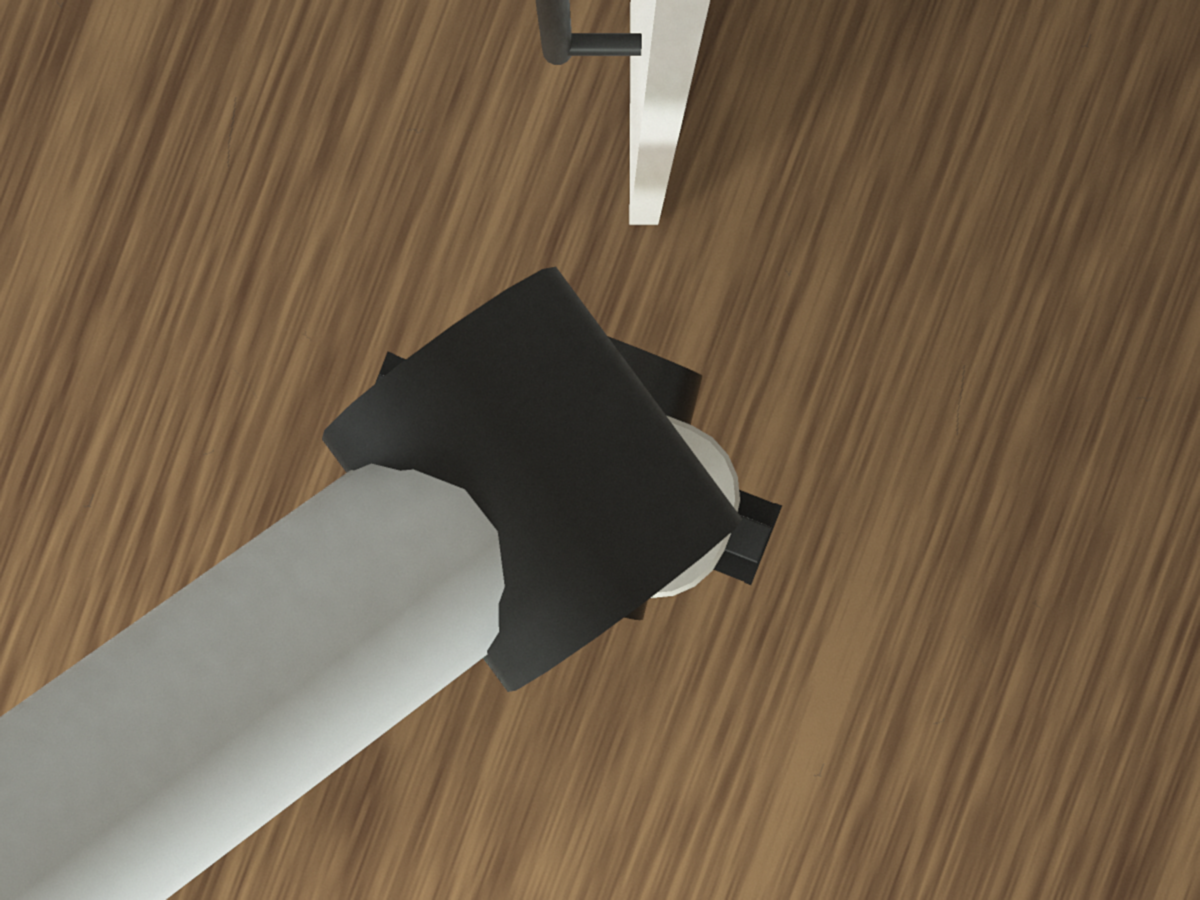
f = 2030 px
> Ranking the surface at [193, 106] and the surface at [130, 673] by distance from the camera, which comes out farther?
the surface at [193, 106]
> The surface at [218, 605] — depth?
approximately 0.426 m
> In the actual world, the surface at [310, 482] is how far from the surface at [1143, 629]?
approximately 0.417 m
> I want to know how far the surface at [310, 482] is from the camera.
approximately 1.004 m
